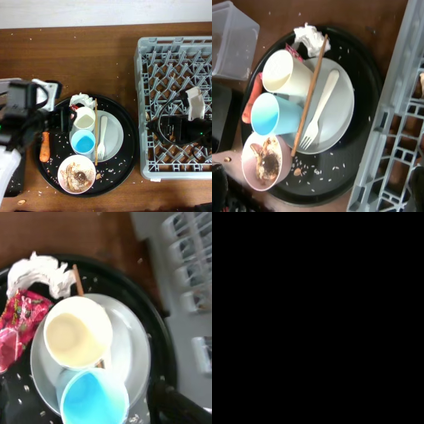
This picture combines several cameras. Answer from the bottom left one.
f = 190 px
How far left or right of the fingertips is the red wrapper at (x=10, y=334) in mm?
left by 93
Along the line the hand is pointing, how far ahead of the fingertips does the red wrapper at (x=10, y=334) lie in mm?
155
